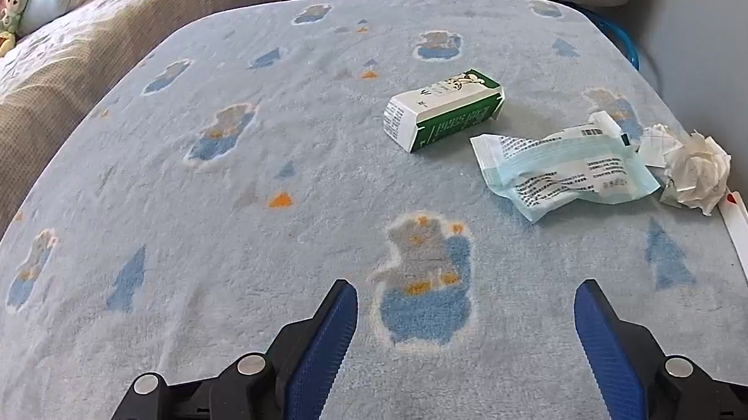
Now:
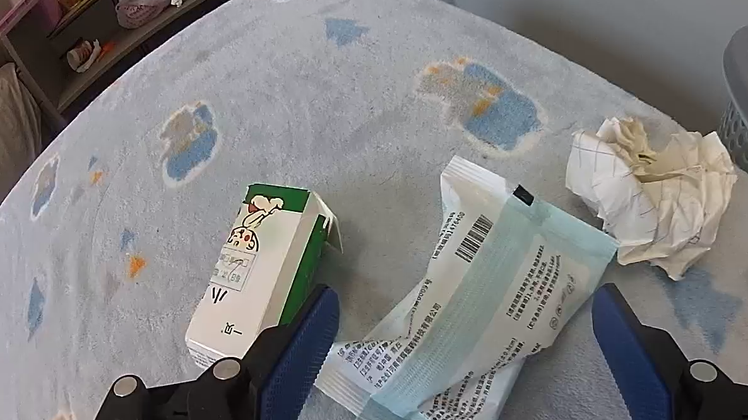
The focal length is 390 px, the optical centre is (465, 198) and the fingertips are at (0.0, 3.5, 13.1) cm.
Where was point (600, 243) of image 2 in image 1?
[650, 183]
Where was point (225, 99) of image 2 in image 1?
[473, 41]
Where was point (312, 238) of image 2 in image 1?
[490, 99]
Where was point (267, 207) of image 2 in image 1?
[474, 79]
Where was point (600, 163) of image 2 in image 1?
[665, 142]
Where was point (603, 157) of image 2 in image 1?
[667, 140]
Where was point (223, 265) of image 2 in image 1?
[435, 86]
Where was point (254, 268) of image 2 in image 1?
[453, 94]
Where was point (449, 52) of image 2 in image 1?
[616, 88]
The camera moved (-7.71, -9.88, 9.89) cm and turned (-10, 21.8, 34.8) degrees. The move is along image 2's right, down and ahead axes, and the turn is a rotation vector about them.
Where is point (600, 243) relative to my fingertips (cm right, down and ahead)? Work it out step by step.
Same point in image 1: (650, 183)
Lens distortion: large, but it has little effect on this depth
With the camera's turn undone = (650, 183) rotated by (10, -21.8, -34.8) degrees = (443, 65)
Parallax in y = 65 - 243 = -178 px
Pixels from centre = 65 - 198 = -133 px
Depth = (focal length · move down - pixels from centre · move ahead) / parallax = (390 · (-9.88) - (-133) · 9.89) / (-178) = (-3853.2 - (-1315.37)) / (-178) = -2537.83 / (-178) = 14.3 cm
Right of the camera ≈ 5.2 cm
Down from the camera ≈ 1.7 cm
Offset = (right, down, depth) - fingertips = (5.2, 1.7, 14.3) - (0.0, 3.5, 13.1) = (5.2, -1.8, 1.2) cm
If I closed now, would that point be between the fingertips? no
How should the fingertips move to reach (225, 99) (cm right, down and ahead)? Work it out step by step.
Same point in image 1: (473, 41)
Lens distortion: large, but it has little effect on this depth
With the camera's turn undone = (473, 41) rotated by (10, -21.8, -34.8) degrees = (181, 13)
Parallax in y = 13 - 99 = -86 px
Pixels from centre = 13 - 198 = -185 px
Depth = (focal length · move down - pixels from centre · move ahead) / parallax = (390 · (-9.88) - (-185) · 9.89) / (-86) = (-3853.2 - (-1829.65)) / (-86) = -2023.55 / (-86) = 23.5 cm
Right of the camera ≈ -17.3 cm
Down from the camera ≈ -7.1 cm
Offset = (right, down, depth) - fingertips = (-17.3, -7.1, 23.5) - (0.0, 3.5, 13.1) = (-17.3, -10.6, 10.4) cm
If I closed now, would that point be between the fingertips? no
